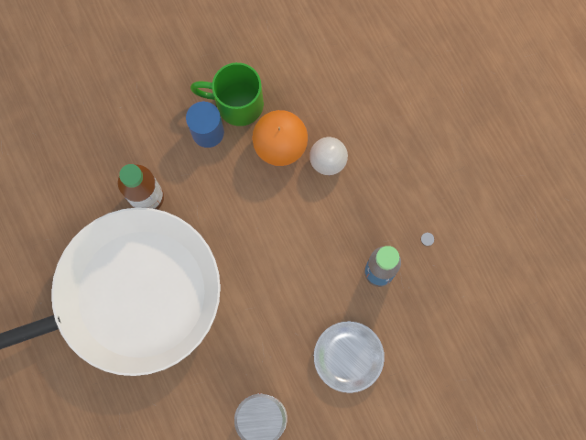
Q: From this vantage point, how far off is the cylinder near (205, 124)? Use centimeters. Round it.
A: I'd estimate 119 centimeters.
Q: Find the distance between pixel (139, 283) and the camera. Use centimeters. Round it.
A: About 120 centimeters.
Q: How long would a straight line from the cylinder near (205, 124) to the bottle near (140, 187) be? Use centimeters. Round it.
A: approx 14 centimeters
Q: Say the depth of the bottle near (140, 187). Use centimeters. Round it.
A: 113 centimeters or so.
